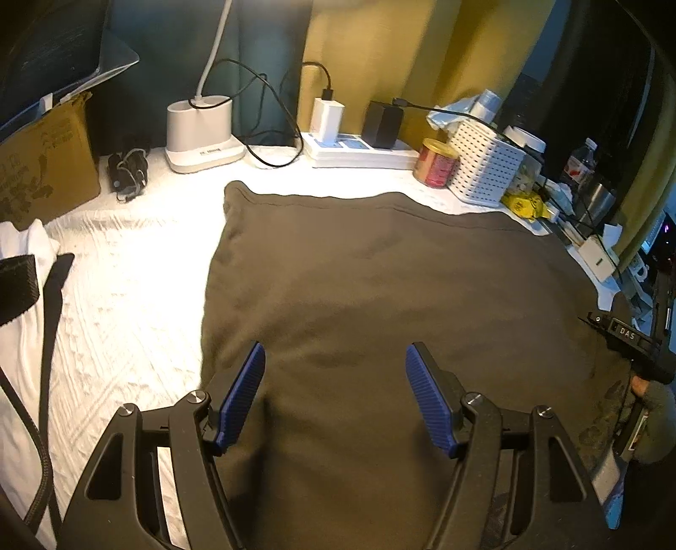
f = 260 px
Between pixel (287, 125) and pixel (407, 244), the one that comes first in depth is pixel (407, 244).
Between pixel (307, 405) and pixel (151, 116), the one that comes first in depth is pixel (307, 405).
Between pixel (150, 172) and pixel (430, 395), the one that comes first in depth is pixel (430, 395).
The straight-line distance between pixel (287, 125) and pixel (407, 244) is 25.6 cm.
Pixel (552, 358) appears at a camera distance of 18.4 cm.
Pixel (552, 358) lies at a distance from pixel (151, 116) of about 56.6 cm.
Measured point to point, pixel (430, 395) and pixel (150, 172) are 35.9 cm apart.
